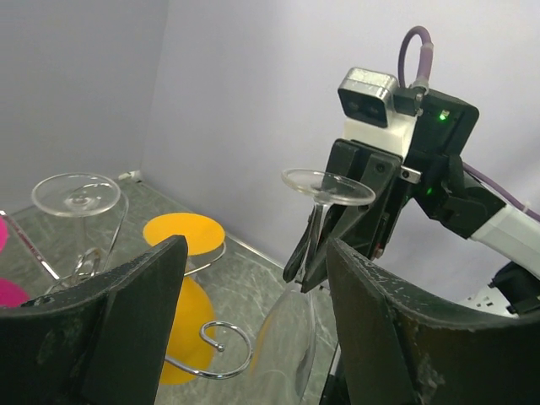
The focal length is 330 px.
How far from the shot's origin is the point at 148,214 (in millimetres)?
842

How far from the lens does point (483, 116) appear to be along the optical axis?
0.632 m

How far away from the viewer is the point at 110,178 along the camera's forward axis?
0.913 meters

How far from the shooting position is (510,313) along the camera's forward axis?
1.484 feet

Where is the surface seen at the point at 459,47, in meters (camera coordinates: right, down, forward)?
(0.352, -0.291, 0.604)

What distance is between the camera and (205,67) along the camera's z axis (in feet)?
2.623

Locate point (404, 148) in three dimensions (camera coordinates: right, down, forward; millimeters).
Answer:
(111, -46, 270)

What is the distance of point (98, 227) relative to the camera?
2.449 feet

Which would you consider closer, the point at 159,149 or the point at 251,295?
the point at 251,295

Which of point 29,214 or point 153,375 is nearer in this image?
point 153,375

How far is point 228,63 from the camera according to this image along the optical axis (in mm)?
773

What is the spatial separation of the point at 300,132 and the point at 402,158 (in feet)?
1.674

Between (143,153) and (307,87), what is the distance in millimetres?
530

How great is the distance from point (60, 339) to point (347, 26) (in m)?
0.732

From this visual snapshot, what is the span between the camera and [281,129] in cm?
77.8

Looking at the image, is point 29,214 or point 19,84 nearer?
point 19,84

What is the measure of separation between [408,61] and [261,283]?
0.566 metres

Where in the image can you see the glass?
[329, 188]
